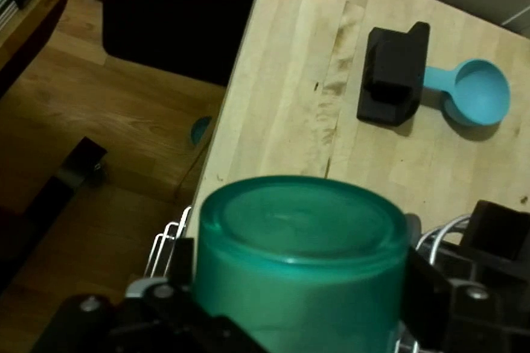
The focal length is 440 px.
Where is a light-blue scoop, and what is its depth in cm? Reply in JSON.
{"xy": [480, 93], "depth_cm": 47.4}
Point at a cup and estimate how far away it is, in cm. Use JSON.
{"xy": [298, 308], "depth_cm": 13.2}
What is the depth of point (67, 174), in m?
1.18
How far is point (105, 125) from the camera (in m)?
1.34
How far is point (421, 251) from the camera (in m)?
0.35
